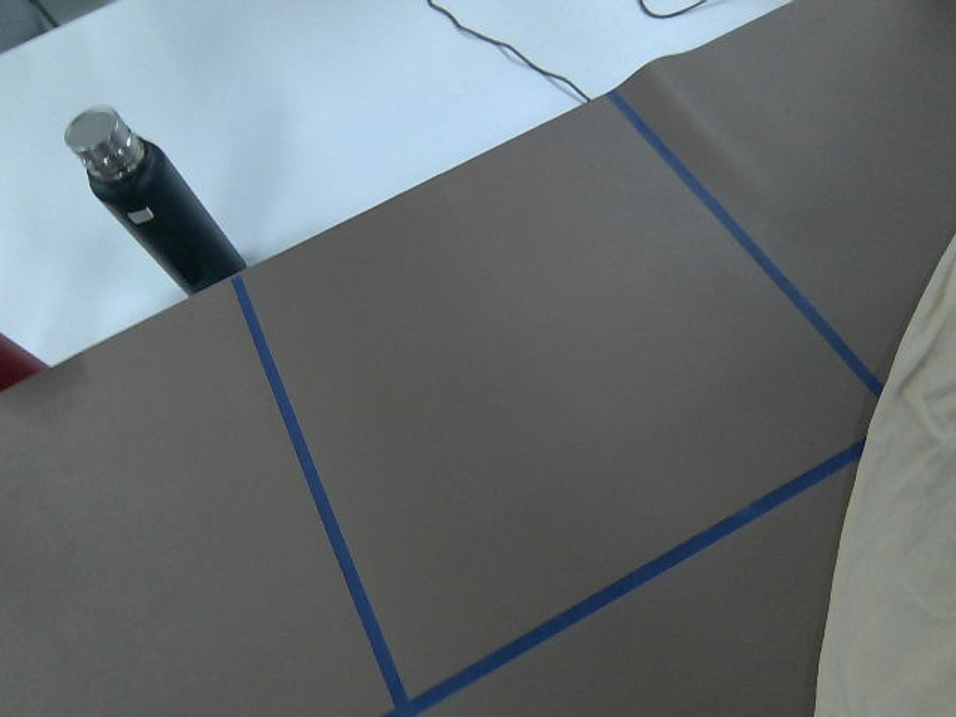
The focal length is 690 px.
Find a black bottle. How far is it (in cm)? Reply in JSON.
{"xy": [157, 208], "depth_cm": 61.2}
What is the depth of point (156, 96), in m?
0.934
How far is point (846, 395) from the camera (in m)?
0.509
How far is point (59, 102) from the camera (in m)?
0.956
